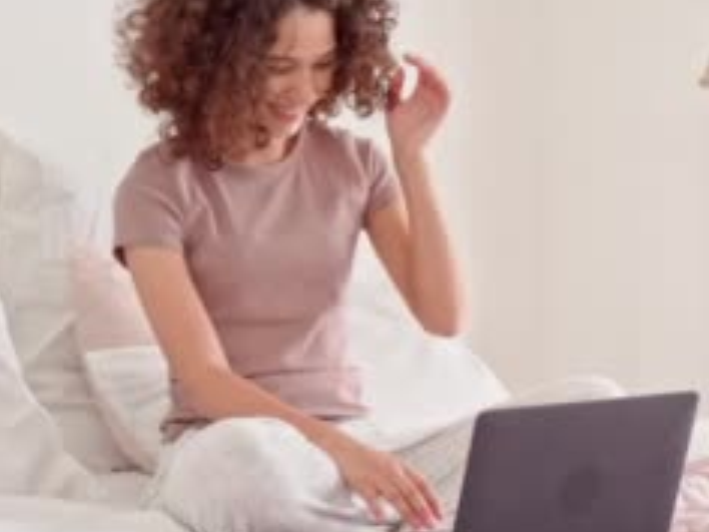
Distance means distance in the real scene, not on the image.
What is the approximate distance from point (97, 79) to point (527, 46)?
0.97m

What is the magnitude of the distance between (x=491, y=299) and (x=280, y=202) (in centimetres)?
132

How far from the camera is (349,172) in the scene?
301cm

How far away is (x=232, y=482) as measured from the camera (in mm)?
2464

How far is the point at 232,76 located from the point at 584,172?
1505 mm

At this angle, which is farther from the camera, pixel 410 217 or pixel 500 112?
pixel 500 112

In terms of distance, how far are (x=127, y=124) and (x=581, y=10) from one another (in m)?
1.00

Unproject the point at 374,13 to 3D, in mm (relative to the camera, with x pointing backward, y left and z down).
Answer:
(-2980, -24, -318)

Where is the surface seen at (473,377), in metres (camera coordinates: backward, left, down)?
(-3.53, -0.18, 0.17)

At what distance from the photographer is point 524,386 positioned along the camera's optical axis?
425cm

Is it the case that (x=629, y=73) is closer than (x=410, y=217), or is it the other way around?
(x=410, y=217)

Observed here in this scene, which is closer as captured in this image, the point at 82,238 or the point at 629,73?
the point at 82,238

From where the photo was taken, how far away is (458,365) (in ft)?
11.6

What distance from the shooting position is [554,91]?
427cm

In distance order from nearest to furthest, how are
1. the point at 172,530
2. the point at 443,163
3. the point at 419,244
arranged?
the point at 172,530
the point at 419,244
the point at 443,163

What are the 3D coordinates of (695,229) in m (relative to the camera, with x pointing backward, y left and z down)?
(-4.08, -0.59, -0.06)

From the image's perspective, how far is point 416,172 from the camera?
302 cm

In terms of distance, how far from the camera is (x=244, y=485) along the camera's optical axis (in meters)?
2.46

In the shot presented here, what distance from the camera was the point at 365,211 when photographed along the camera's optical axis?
3.06 metres

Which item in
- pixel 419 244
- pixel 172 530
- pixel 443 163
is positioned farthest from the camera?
pixel 443 163

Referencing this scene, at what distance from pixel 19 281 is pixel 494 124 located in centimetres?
116

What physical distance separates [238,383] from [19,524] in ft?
1.02

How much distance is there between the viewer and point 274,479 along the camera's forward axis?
2472 millimetres
